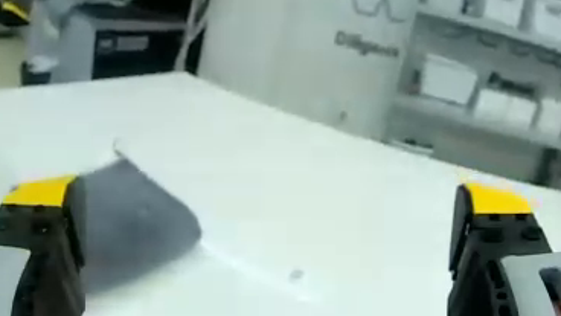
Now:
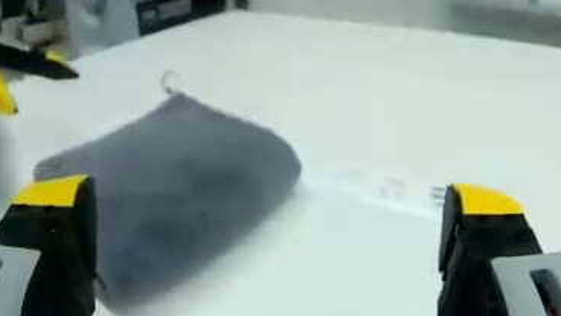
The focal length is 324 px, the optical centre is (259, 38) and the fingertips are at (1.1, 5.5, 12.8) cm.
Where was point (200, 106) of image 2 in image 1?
[139, 172]
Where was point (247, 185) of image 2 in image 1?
[161, 239]
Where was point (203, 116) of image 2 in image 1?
[139, 181]
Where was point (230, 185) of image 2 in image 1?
[148, 237]
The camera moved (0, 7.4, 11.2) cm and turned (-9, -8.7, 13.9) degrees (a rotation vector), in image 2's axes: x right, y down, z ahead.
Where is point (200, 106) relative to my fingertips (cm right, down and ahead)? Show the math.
Same point in image 1: (139, 172)
Lens distortion: too large to triangulate
Estimated depth ≈ 31.0 cm
Right of the camera ≈ -5.8 cm
Down from the camera ≈ 6.6 cm
From the fingertips = (right, down, depth) − fingertips = (-5.8, 6.6, 31.0) − (1.1, 5.5, 12.8) = (-6.9, 1.1, 18.2) cm
Between the fingers? no
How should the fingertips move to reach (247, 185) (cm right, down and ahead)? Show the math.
Same point in image 1: (161, 239)
Lens distortion: too large to triangulate
Estimated depth ≈ 21.4 cm
Right of the camera ≈ -0.8 cm
Down from the camera ≈ 10.5 cm
From the fingertips = (right, down, depth) − fingertips = (-0.8, 10.5, 21.4) − (1.1, 5.5, 12.8) = (-1.9, 5.0, 8.6) cm
Between the fingers? no
